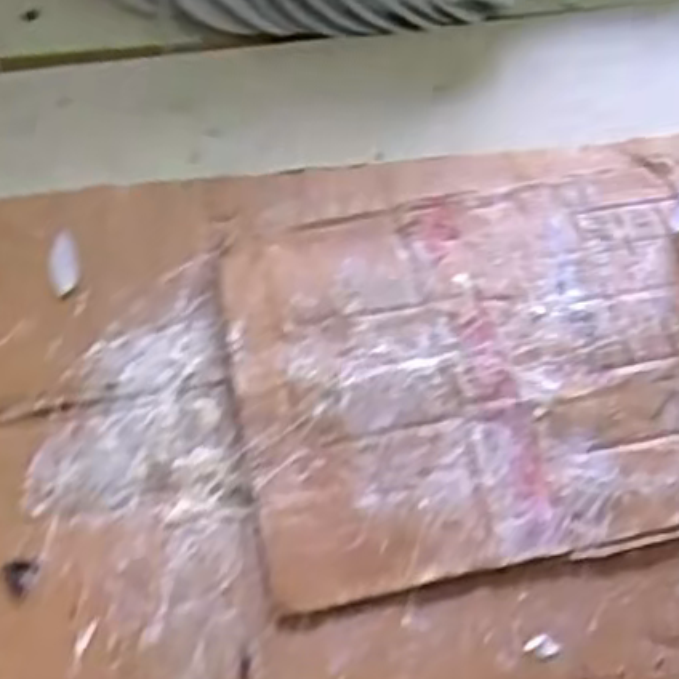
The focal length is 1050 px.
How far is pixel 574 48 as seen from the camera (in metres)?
0.832

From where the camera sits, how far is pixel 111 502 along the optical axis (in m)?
0.641

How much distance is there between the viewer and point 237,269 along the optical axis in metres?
0.698

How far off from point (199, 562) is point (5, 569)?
0.112m

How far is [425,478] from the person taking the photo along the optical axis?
0.628 meters

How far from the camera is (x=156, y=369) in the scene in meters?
0.675

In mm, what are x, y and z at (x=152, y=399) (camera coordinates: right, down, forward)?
(-117, 37, 667)

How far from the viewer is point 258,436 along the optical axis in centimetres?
64.7

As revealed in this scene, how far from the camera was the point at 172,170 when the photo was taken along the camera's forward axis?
0.793 m

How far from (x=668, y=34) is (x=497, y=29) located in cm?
14.1

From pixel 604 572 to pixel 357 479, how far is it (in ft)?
0.494

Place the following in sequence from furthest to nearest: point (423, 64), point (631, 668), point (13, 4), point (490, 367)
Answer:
point (13, 4) > point (423, 64) > point (490, 367) > point (631, 668)

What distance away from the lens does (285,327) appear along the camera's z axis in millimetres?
677

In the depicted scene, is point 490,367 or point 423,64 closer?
point 490,367

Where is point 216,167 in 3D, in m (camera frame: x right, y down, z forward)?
(-0.095, -0.133, 0.810)

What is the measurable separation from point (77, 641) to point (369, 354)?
0.237 metres

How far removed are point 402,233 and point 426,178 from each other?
0.050m

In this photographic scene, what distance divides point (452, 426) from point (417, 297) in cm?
9.3

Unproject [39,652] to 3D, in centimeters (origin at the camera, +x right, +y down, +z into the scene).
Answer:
(-16.5, 17.2, 59.5)

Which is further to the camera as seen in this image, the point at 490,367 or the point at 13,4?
the point at 13,4

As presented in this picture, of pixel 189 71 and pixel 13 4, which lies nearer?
pixel 189 71

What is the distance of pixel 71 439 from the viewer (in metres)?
0.667

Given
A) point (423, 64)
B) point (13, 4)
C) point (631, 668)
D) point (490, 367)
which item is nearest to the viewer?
point (631, 668)
